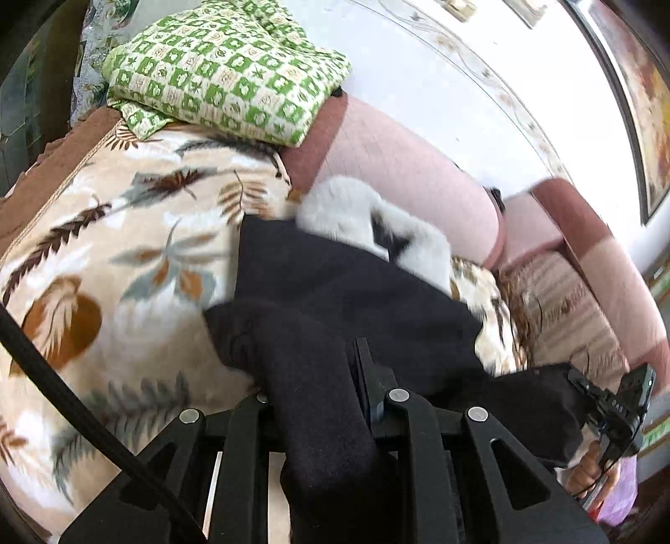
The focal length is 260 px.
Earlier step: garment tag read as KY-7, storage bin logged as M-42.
> Which of these is closer to the viewer: the point at column 150, row 329 or the white furry collar at column 352, row 209? Answer in a sentence.
Between the point at column 150, row 329 and the white furry collar at column 352, row 209, the one more in the foreground is the point at column 150, row 329.
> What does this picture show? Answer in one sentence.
A black garment with white fluffy trim lies on a leaf-patterned cover while black grippers are held at it.
> Is the black garment at column 335, row 293 more than 24cm from where the picture was taken? True or false?
true
> What depth does the camera see the folded green-checked cloth at column 226, row 71 at in cm? A rough figure will do. Answer in a sentence.
The range from the camera to the folded green-checked cloth at column 226, row 71 is 32cm.
> How far does the camera sit from the pink backrest at column 419, row 176 in cm? A rough figure will do. Answer in a sentence.
The distance between the camera and the pink backrest at column 419, row 176 comes out to 61cm.
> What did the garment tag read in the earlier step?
KY-7
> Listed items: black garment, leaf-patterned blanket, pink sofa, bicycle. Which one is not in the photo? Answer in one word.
Bicycle
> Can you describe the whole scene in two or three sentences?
A black garment with white fluffy trim is spread over a cream cover printed with leaves, on a pink and dark red sofa. A green-and-white checked pillow or folded cloth lies at the top, and a framed picture hangs on the pale wall. Black grippers reach in from the bottom and the right, where a hand is visible.
